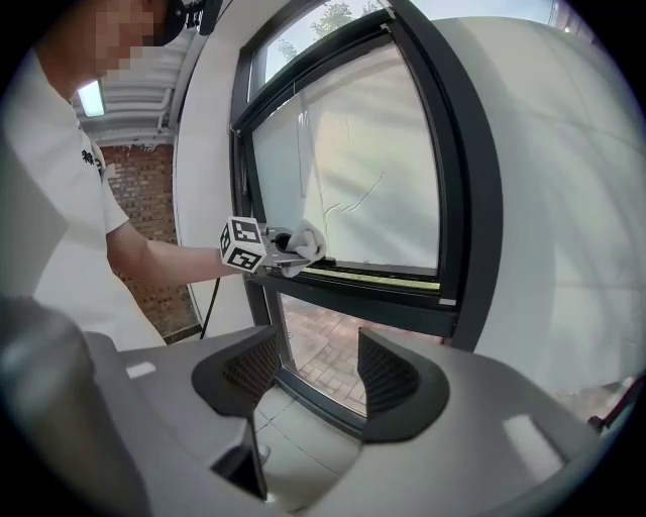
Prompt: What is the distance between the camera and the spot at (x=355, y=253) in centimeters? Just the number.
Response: 51.0

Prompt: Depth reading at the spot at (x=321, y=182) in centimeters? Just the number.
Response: 50.8

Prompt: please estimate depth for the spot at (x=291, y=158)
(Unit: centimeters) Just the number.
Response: 55.1

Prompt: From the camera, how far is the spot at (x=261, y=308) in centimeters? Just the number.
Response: 80.6

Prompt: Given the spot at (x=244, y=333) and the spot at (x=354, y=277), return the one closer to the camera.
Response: spot at (x=244, y=333)

